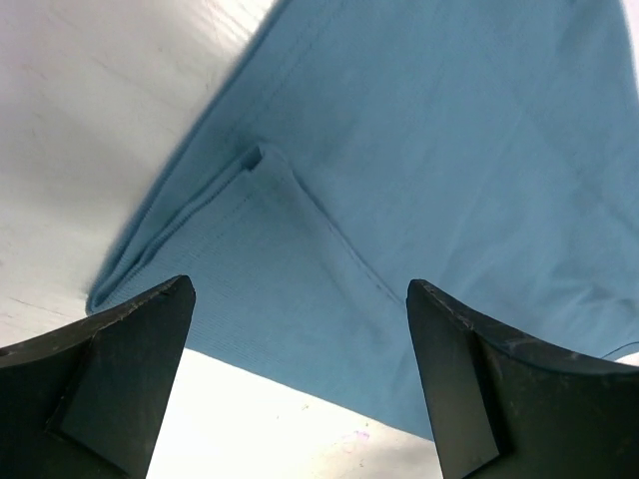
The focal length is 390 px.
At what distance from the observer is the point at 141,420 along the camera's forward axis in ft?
0.353

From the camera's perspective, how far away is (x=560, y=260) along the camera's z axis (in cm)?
27.7

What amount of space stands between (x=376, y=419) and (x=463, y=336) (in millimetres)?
245

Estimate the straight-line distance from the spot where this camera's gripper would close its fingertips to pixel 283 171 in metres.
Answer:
0.059

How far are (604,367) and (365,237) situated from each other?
15.2 cm

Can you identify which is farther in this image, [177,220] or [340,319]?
[340,319]

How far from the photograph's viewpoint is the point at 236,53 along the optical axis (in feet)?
0.492

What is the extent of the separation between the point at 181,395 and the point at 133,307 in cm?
14.5

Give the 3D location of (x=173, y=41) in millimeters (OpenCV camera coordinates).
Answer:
(-51, -74, 142)

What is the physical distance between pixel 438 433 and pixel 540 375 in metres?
0.061

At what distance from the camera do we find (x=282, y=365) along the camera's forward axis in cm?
24.3

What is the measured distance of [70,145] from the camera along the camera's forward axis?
0.148m

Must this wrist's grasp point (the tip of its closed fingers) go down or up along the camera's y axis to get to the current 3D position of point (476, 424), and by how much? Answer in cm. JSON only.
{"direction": "down", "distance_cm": 2.3}

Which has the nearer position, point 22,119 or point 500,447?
point 500,447

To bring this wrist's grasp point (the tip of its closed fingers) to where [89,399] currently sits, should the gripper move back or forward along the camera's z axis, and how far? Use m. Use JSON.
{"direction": "back", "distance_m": 0.066}

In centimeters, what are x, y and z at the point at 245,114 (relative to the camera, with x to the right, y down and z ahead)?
(-2.8, -5.4, 16.2)

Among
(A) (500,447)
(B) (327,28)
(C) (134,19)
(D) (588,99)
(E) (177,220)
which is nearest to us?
(A) (500,447)

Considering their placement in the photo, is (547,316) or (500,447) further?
(547,316)

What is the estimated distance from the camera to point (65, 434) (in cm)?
7.5

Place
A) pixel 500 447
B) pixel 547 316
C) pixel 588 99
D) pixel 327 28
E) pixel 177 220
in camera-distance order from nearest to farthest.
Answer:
1. pixel 500 447
2. pixel 327 28
3. pixel 177 220
4. pixel 588 99
5. pixel 547 316

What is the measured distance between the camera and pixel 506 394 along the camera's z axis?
0.072m

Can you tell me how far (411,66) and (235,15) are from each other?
7.9 cm

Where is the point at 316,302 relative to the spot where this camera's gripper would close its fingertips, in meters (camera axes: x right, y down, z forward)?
(0.008, 0.018, 0.077)

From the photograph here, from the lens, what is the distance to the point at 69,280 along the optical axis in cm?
17.5

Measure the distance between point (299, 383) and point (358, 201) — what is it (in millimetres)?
131

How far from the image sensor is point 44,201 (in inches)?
6.11

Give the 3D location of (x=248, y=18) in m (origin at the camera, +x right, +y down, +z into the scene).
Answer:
(-0.024, -0.084, 0.145)
